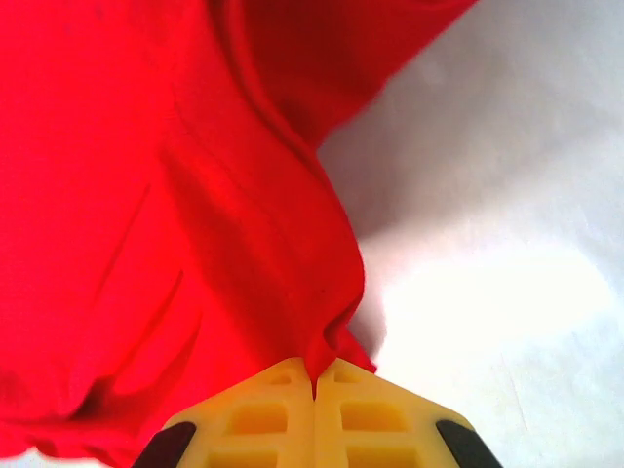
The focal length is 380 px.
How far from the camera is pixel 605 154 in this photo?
0.079m

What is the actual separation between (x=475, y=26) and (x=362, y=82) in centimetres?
2.5

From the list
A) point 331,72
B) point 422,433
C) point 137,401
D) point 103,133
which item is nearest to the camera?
point 422,433

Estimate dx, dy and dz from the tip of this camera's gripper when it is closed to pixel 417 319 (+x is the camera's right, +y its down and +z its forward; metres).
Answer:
(0.032, -0.009, 0.024)

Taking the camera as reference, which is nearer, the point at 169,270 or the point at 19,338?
the point at 169,270

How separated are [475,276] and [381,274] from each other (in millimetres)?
26

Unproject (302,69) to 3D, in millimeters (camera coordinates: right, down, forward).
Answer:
(-1, -38, 88)

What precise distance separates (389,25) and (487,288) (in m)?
0.070

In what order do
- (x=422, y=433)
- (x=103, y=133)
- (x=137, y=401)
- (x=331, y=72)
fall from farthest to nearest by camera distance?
(x=137, y=401) > (x=103, y=133) > (x=331, y=72) > (x=422, y=433)

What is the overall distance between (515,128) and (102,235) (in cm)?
13.0

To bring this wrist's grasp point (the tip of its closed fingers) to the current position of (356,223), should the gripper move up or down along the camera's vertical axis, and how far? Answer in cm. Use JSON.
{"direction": "up", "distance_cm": 3.8}

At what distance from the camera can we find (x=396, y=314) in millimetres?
119

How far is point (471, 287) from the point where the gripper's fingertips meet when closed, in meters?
0.050

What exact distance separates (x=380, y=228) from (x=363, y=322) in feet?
0.118

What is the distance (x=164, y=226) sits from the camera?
0.119 m

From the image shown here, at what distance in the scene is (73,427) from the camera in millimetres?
195

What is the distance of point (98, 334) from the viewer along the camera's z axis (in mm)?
159

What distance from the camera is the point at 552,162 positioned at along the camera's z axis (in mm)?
83

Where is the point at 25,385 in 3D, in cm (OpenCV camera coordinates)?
(-14.3, 7.6, 19.3)

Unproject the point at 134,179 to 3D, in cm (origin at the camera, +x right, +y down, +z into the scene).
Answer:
(-5.4, -1.7, 11.8)

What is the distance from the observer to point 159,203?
115 mm

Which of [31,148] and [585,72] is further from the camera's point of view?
[31,148]

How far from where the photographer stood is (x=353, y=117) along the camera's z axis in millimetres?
94

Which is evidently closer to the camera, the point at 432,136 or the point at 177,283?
the point at 432,136

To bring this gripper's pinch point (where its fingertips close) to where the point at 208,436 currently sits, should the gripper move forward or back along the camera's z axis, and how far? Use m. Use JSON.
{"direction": "back", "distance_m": 0.034}

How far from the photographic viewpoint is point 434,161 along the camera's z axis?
92 millimetres

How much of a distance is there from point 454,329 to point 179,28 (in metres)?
0.109
